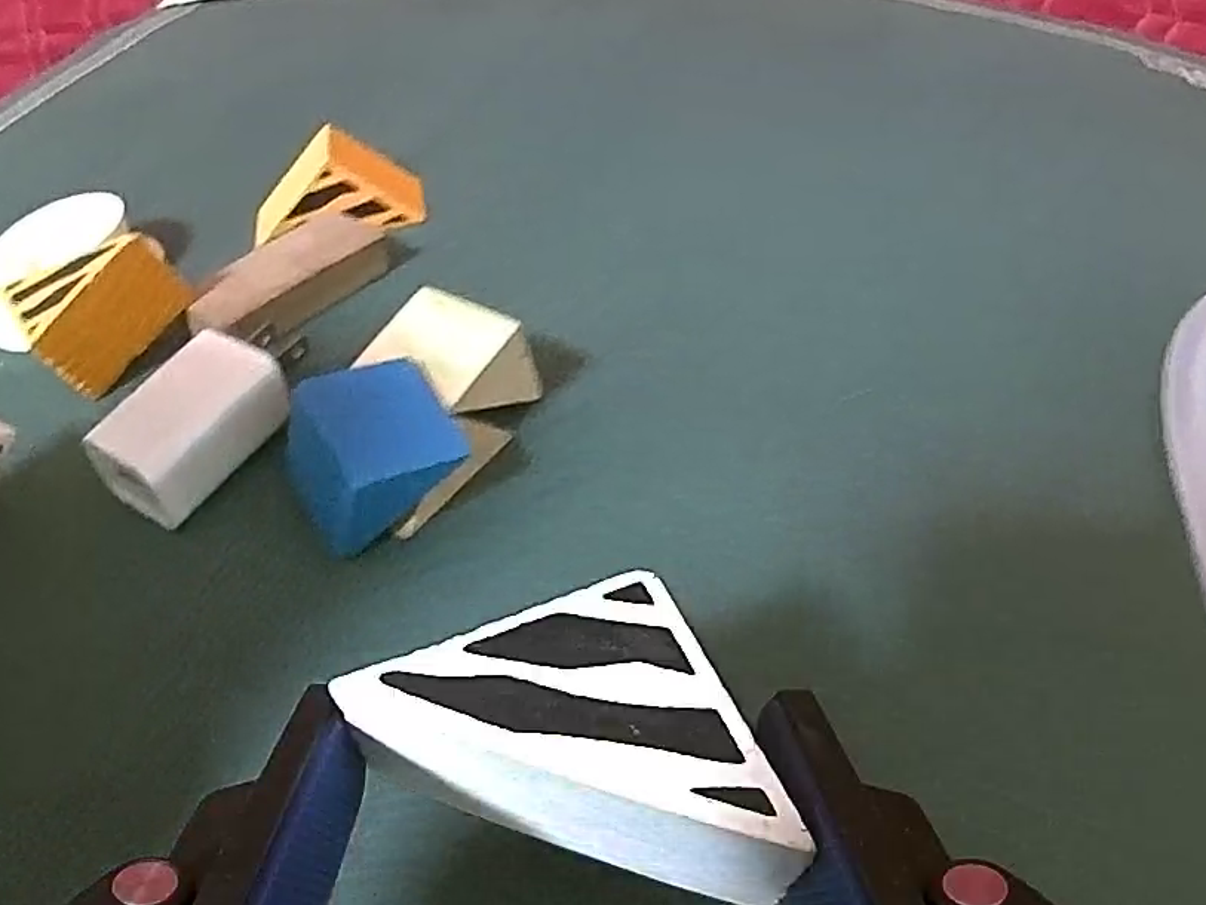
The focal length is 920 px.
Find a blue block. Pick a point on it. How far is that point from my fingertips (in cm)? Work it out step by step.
Where the fingertips would meet: pixel (561, 717), depth ≈ 12.9 cm
Blue block: pixel (374, 436), depth ≈ 18.0 cm
Forward = object depth − fingertip depth = 18.0 − 12.9 = 5.1 cm
Right of the fingertips ≈ -3.7 cm
Down from the fingertips ≈ -4.2 cm
Distance = √(forward² + right² + down²) = √(5.1² + (-3.7)² + (-4.2)²) = 7.6 cm
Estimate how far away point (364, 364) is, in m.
0.204
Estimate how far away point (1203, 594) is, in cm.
17.0
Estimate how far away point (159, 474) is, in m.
0.185
